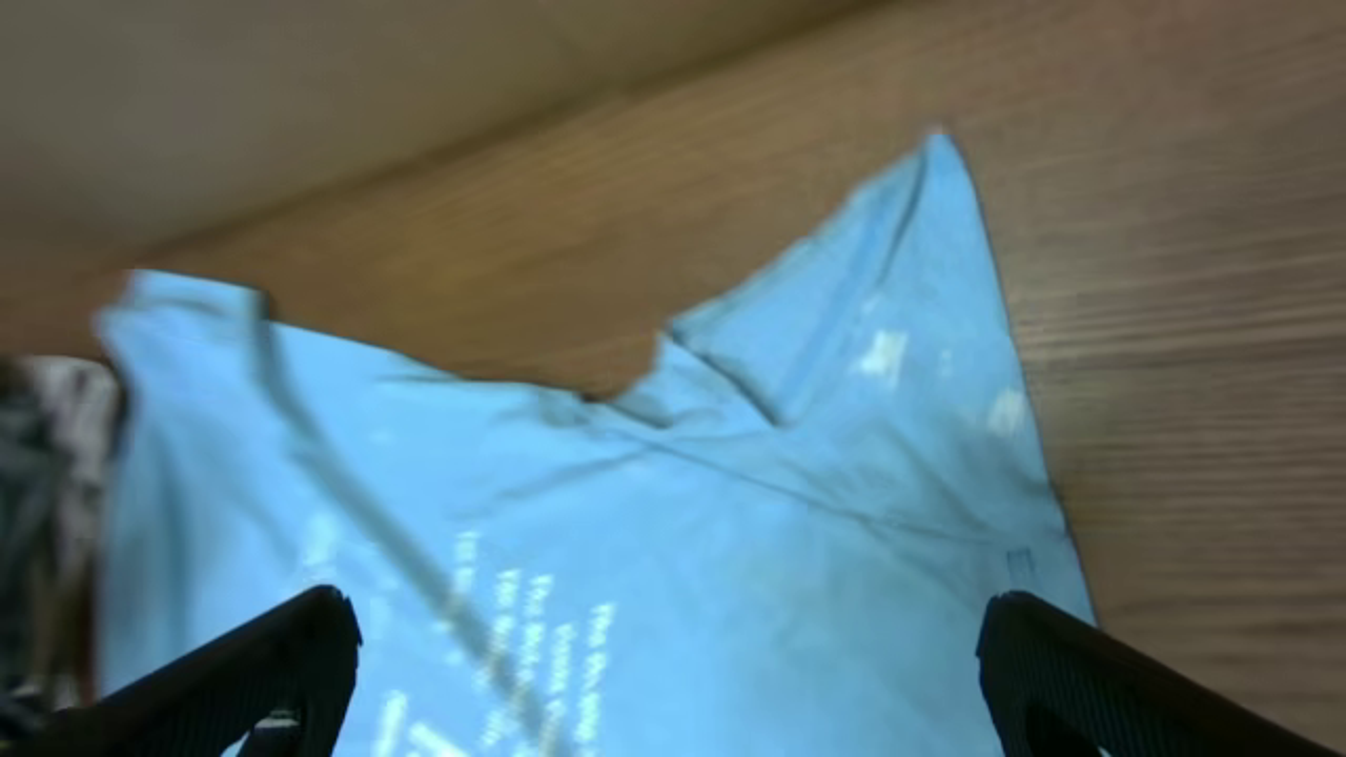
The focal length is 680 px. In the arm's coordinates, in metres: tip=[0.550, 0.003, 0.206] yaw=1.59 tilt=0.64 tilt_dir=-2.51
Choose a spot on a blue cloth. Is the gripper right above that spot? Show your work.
Blue cloth: at (680, 570)
Spot straight below the gripper: (871, 495)
Error right in the image: about -0.090 m
Error up in the image: about -0.039 m
Image right, in the arm's axes = (cos(yaw), sin(yaw)) = (cos(1.59), sin(1.59)) = (-0.019, 1.000)
Image up, in the arm's axes = (-sin(yaw), cos(yaw)) = (-1.000, -0.019)
Move = error right * image right + error up * image up = -0.090 * (-0.019, 1.000) + (-0.039) * (-1.000, -0.019) = (0.041, -0.089) m
Target = tip + move = (0.550, 0.003) + (0.041, -0.089) = (0.591, -0.086) m
Distance to move = sqrt(0.041^2 + (-0.089)^2) = 0.098 m
Lined up (within 0.02 m)? 0.098 >= 0.02, so no
